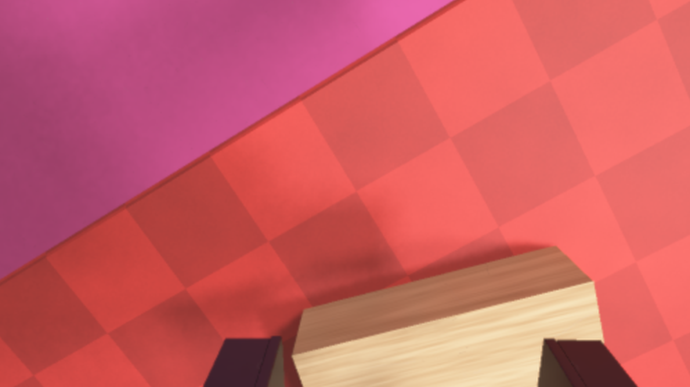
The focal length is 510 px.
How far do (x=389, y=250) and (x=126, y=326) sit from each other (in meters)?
0.101

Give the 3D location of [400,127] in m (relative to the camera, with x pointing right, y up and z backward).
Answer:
(0.018, 0.021, -0.166)

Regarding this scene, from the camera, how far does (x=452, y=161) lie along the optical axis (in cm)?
16.8

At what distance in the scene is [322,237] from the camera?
176mm

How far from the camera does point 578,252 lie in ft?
0.570

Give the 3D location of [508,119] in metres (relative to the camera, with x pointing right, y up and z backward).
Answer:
(0.053, 0.024, -0.164)

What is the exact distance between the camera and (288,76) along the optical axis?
88.4cm

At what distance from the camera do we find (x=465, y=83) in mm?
161

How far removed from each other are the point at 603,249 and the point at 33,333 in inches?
8.23

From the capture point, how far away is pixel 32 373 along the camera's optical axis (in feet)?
0.639

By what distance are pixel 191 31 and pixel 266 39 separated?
0.126m

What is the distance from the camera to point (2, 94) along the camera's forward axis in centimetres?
91.3

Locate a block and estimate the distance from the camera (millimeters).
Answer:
(440, 346), 151 millimeters

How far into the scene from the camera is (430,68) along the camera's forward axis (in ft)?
0.527
